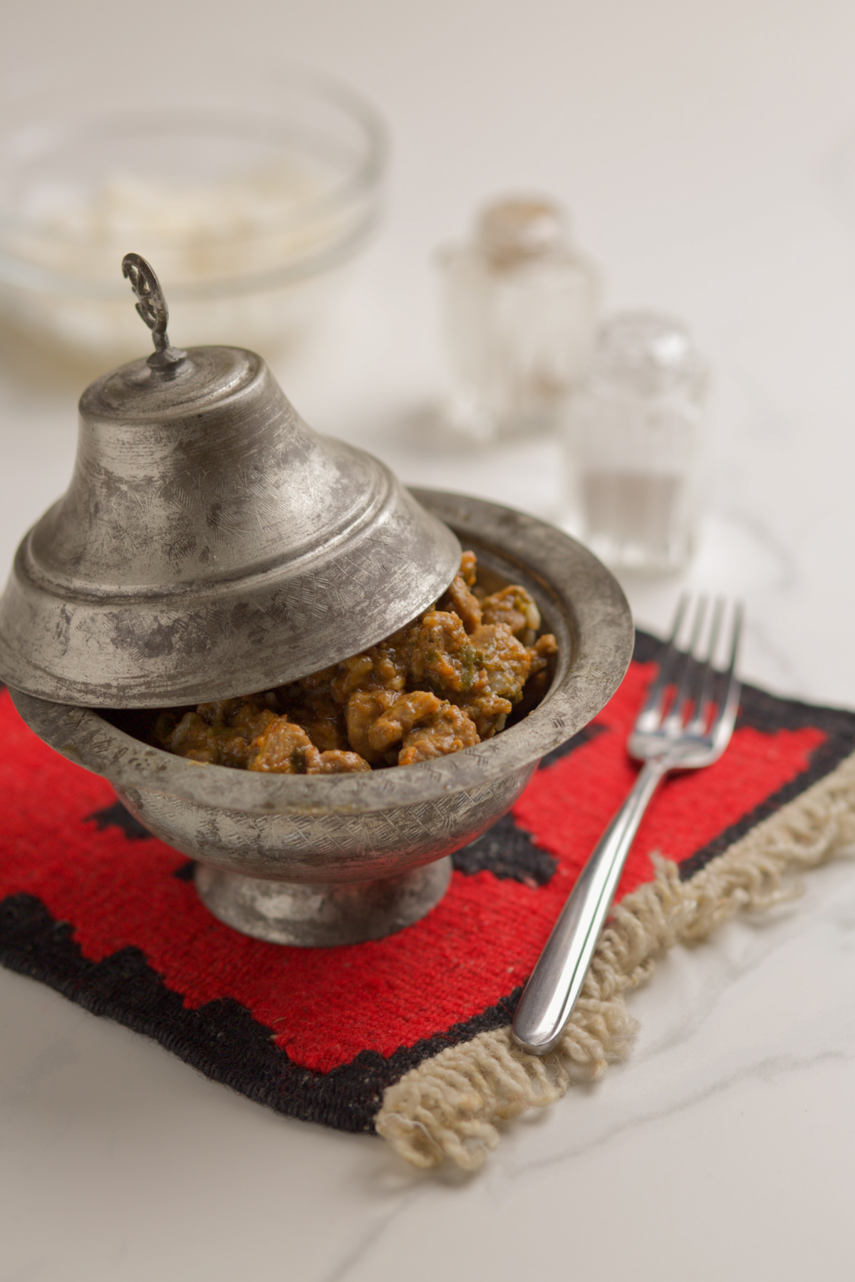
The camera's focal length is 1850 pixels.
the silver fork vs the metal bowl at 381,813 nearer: The metal bowl
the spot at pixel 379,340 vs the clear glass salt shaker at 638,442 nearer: The clear glass salt shaker at 638,442
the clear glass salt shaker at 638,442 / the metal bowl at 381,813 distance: 22.0cm
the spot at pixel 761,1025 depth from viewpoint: 38.4cm
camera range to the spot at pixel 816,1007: 38.9cm
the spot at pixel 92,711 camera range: 36.6cm
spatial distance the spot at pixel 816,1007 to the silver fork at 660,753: 8.0cm
